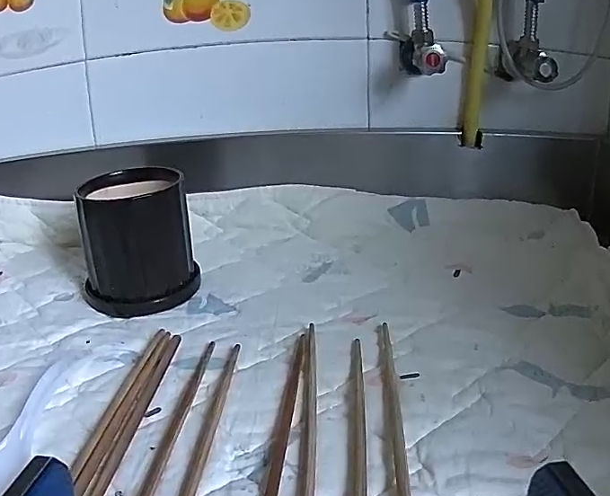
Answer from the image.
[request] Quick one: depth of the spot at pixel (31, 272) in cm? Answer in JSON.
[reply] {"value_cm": 57.2}
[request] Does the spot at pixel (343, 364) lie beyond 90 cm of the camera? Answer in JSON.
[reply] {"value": false}
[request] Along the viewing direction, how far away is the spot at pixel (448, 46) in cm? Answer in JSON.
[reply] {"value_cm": 61.8}
